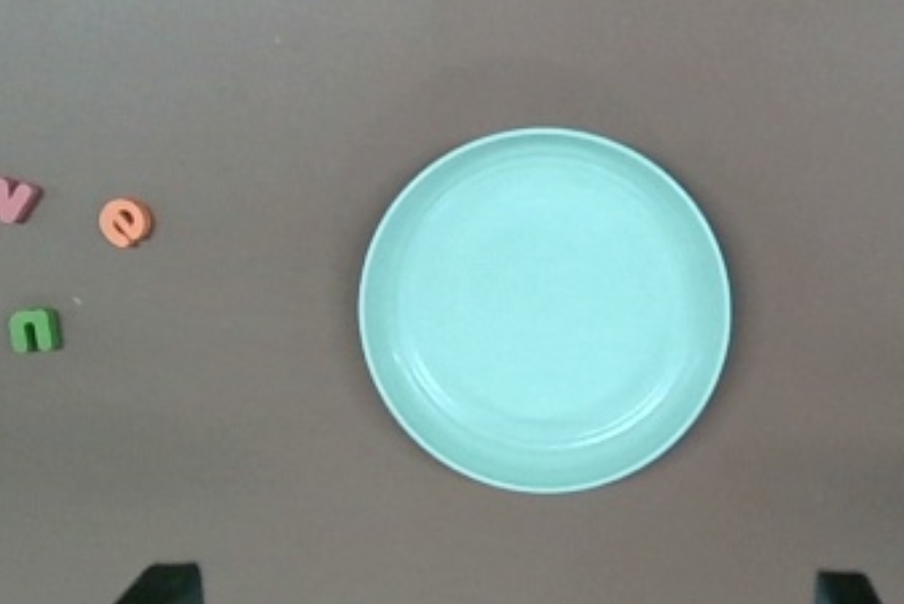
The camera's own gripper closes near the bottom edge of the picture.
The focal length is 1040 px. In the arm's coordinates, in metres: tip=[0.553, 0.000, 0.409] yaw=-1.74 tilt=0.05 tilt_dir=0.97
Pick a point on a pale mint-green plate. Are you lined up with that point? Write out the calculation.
Pale mint-green plate: at (545, 280)
Where the gripper would land: (591, 254)
Error right in the picture ≈ -0.025 m
Error up in the picture ≈ -0.014 m
Picture right, in the arm's axes = (cos(yaw), sin(yaw)) = (cos(-1.74), sin(-1.74)) = (-0.168, -0.986)
Picture up, in the arm's axes = (-sin(yaw), cos(yaw)) = (0.986, -0.168)
Move = error right × picture right + error up × picture up = -0.025 × (-0.168, -0.986) + (-0.014) × (0.986, -0.168) = (-0.010, 0.027) m
Target = tip + move = (0.553, 0.000) + (-0.010, 0.027) = (0.543, 0.027) m
Distance to move = √((-0.010)² + 0.027²) = 0.029 m
Lined up (within 0.02 m)? 0.029 ≥ 0.02, so no
